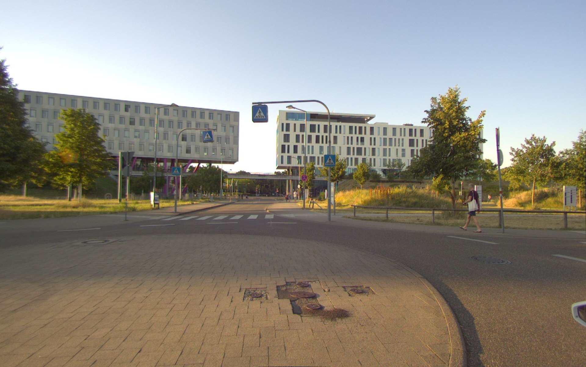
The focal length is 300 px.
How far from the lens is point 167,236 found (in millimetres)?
9652

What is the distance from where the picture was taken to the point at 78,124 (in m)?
26.0

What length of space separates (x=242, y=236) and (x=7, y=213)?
1619 centimetres

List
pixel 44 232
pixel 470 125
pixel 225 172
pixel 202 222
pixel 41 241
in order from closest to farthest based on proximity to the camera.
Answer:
pixel 41 241
pixel 44 232
pixel 202 222
pixel 470 125
pixel 225 172

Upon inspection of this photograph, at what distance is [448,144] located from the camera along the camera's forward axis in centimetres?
1615

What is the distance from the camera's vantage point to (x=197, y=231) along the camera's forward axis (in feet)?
36.6

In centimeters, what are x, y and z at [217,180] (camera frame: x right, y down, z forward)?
(-1758, -109, 6763)

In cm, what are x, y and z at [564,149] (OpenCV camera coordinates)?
(2907, -375, 3239)

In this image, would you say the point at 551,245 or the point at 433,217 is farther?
the point at 433,217

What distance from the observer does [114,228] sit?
1224 centimetres

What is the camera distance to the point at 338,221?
1404 centimetres

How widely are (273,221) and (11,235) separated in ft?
31.8

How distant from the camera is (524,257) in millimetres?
6643

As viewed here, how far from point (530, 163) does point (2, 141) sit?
40.2 metres

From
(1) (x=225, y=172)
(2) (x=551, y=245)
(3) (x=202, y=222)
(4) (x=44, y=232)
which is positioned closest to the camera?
(2) (x=551, y=245)

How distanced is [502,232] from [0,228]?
1934 cm

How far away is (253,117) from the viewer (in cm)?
1572

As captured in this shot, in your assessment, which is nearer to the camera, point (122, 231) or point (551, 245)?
point (551, 245)

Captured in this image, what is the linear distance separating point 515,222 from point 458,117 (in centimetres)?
555

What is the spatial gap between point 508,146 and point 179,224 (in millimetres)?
31666

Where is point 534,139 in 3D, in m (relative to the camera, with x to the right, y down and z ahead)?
(22.13, -4.12, 27.79)

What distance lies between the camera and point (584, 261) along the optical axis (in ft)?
20.5
